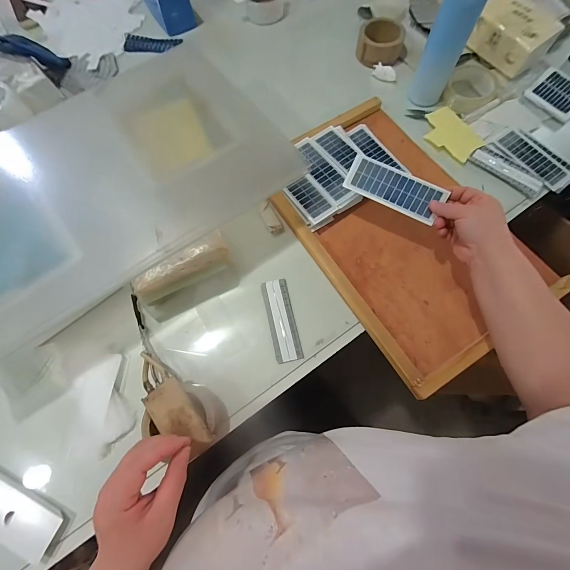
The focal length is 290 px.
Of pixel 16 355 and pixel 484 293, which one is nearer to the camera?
pixel 484 293

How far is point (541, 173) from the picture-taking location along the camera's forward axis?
531 mm

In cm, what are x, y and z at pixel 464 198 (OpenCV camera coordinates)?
(25.0, -12.0, 41.0)

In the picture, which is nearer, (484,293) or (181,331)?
(484,293)

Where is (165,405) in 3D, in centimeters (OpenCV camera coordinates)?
(-15.6, 15.7, 38.4)

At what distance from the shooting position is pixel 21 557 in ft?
1.170

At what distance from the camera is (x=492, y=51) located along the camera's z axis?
1.959 ft

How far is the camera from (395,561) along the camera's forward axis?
7.64 inches

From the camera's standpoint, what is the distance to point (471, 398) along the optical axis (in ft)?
3.546

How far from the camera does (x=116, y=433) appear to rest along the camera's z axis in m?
0.404

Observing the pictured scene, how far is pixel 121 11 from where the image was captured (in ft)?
2.361

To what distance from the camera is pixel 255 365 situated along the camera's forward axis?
442 mm

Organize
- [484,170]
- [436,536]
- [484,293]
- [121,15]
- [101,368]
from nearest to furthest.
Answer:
1. [436,536]
2. [484,293]
3. [101,368]
4. [484,170]
5. [121,15]

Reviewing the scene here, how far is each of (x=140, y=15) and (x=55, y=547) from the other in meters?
1.043

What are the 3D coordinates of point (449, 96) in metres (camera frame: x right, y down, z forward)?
(0.331, -0.378, 0.590)

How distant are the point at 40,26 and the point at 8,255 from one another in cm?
69.8

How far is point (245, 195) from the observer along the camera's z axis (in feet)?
1.349

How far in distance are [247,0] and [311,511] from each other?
3.137 ft

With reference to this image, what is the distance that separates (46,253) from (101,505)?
1.050 feet

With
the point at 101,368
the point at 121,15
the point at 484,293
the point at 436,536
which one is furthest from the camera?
the point at 121,15

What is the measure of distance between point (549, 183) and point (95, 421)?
0.830 meters

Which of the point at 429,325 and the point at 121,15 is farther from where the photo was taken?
the point at 121,15
